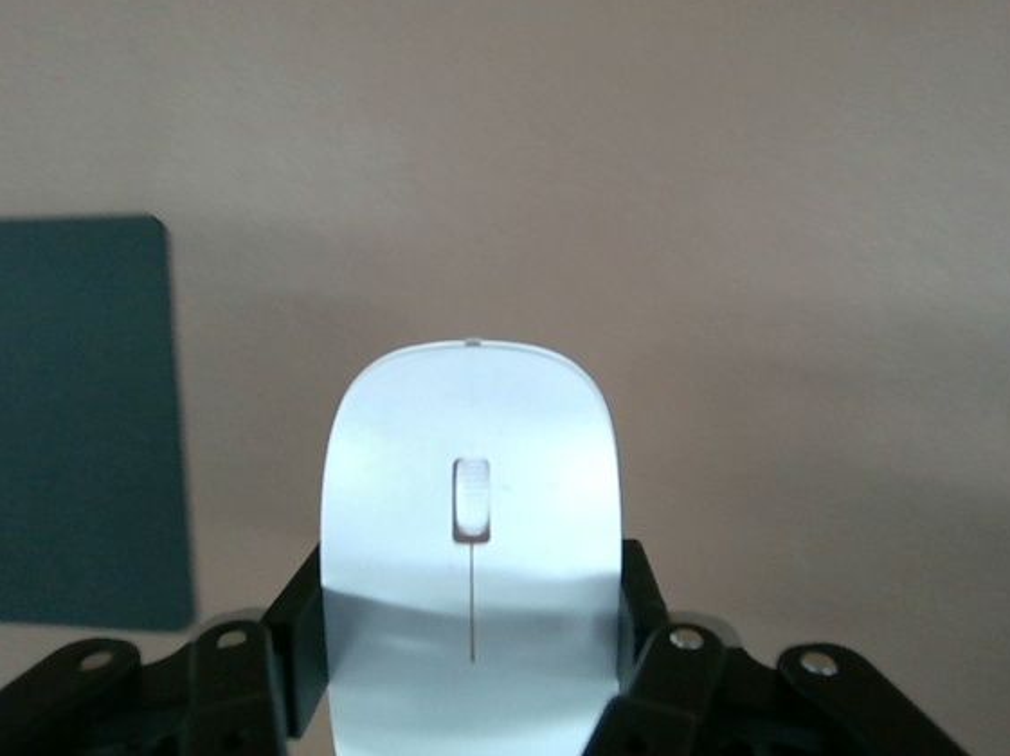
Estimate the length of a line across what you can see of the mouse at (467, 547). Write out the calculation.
Actual span ≈ 5.7 cm
Edges: (321, 547), (620, 547)
Span in the image = 620 - 321 = 299 px
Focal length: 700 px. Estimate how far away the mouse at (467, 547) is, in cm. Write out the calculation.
Distance = focal length · actual span / span in the image = 700 · 5.7 / 299 = 13.3 cm
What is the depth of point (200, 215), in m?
0.322
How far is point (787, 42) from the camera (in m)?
0.283
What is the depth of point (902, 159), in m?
0.283
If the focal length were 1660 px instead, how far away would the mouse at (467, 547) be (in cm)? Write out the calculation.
Distance = focal length · actual span / span in the image = 1660 · 5.7 / 299 = 31.6 cm
